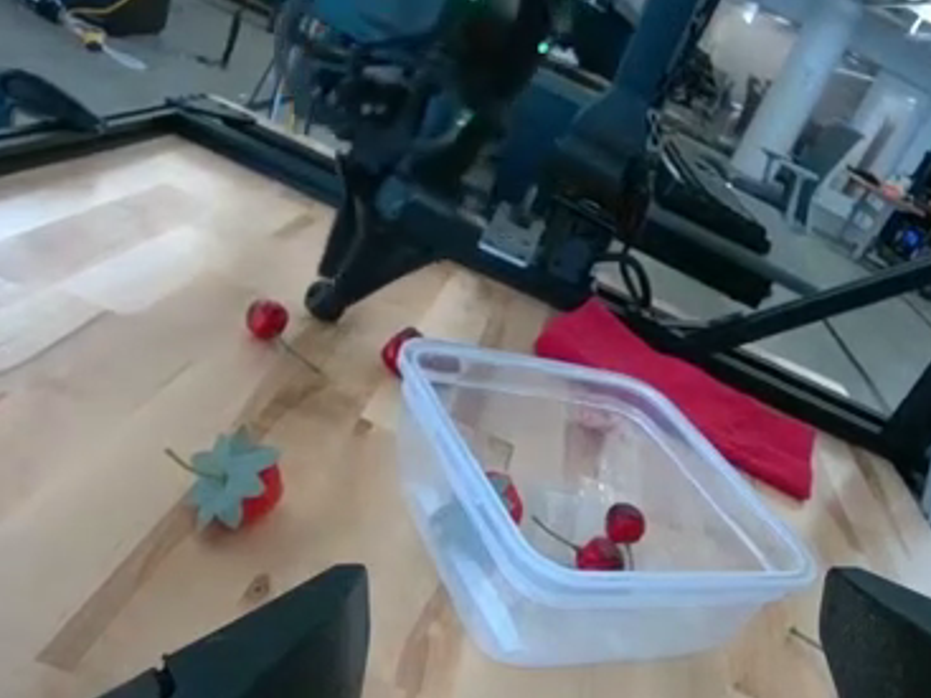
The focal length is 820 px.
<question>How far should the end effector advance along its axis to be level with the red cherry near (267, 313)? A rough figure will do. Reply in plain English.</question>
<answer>In the gripper's forward direction, the gap from the tips to the red cherry near (267, 313) measures 0.38 metres.</answer>
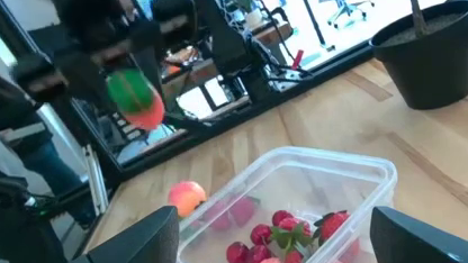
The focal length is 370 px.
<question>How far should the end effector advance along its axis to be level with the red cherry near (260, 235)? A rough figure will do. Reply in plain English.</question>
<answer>In the gripper's forward direction, the gap from the tips to the red cherry near (260, 235) measures 0.22 metres.</answer>
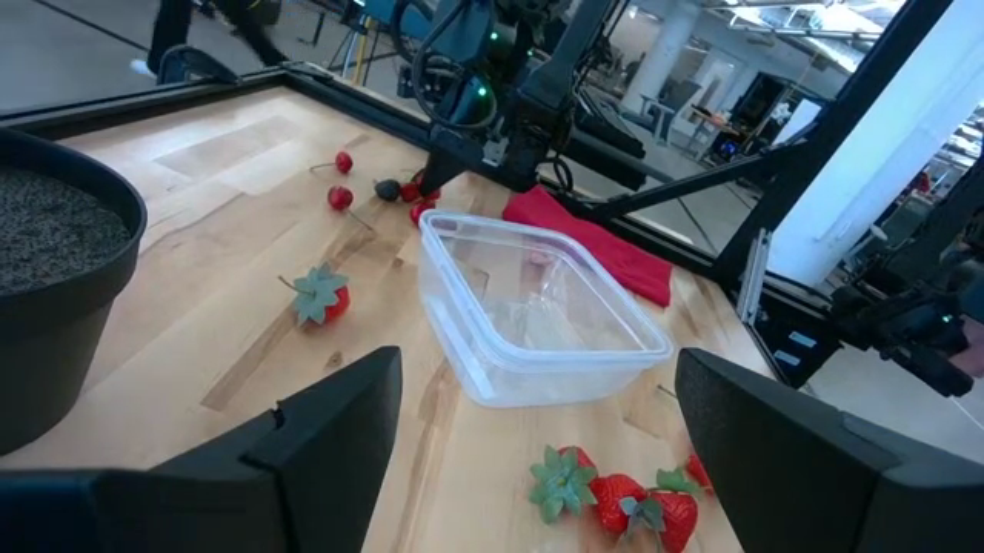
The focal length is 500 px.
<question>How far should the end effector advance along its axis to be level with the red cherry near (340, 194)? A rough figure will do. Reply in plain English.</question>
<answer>In the gripper's forward direction, the gap from the tips to the red cherry near (340, 194) measures 0.38 metres.</answer>
